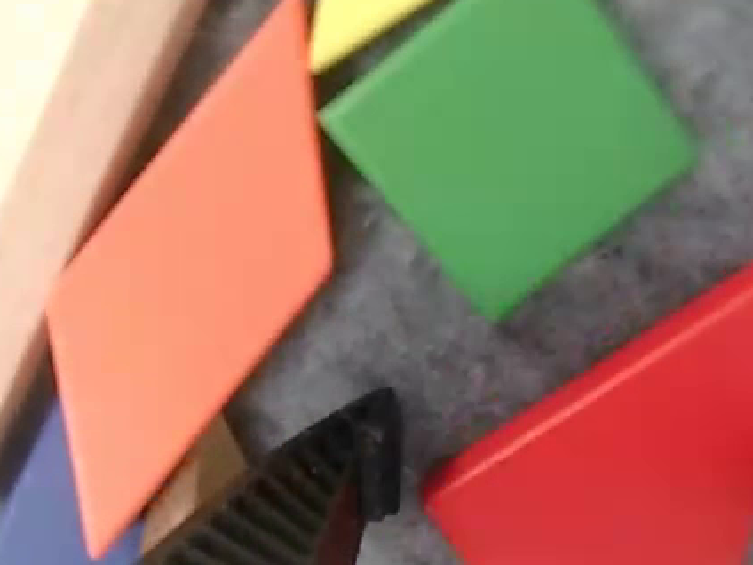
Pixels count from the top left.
**Question:** Is the green square near <515, 128> closest to the left or right edge of the photo?
**Answer:** right

**Question:** For someone standing behind the camera and looking the same way, is the green square near <515, 128> to their right or left?
**Answer:** right

